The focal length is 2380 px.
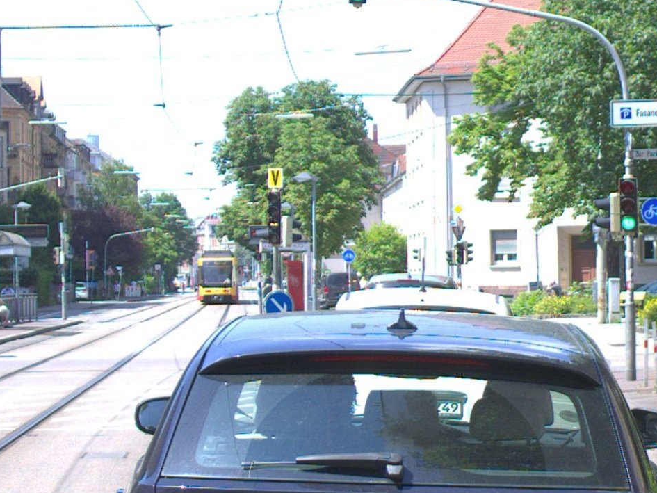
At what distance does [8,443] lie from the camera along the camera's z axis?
22.0 m

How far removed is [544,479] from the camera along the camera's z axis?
6.29 m

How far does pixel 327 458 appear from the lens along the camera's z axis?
746cm

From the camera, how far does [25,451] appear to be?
21.1 meters

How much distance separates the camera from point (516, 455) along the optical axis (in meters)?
6.90

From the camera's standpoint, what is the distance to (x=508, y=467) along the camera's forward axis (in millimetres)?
7751

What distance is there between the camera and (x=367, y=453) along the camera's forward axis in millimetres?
7963

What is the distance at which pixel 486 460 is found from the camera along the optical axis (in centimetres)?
711
